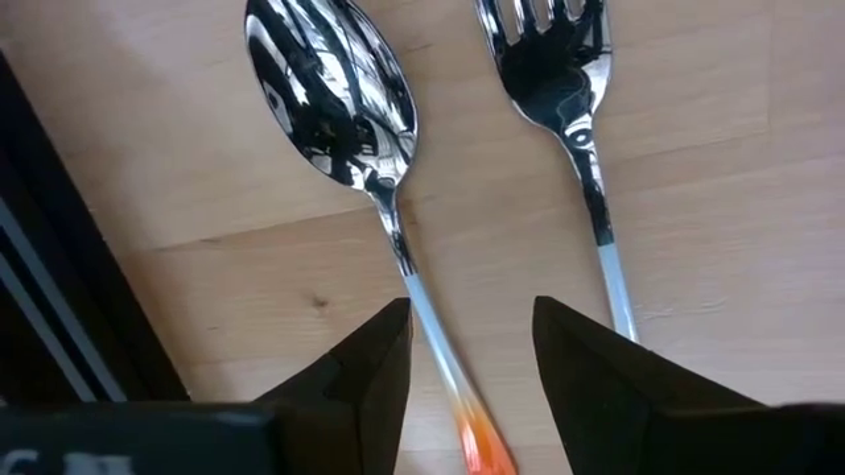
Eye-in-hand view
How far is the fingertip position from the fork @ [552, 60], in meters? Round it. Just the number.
0.07
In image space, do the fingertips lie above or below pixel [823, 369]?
above
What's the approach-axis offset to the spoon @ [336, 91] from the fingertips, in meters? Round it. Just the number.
0.02
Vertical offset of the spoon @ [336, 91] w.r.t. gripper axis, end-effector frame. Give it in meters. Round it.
up by 0.05
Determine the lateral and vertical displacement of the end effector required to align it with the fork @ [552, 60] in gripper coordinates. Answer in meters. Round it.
right by 0.02, up by 0.06
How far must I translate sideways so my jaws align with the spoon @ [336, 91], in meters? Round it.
left by 0.03
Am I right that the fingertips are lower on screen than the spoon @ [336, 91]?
yes
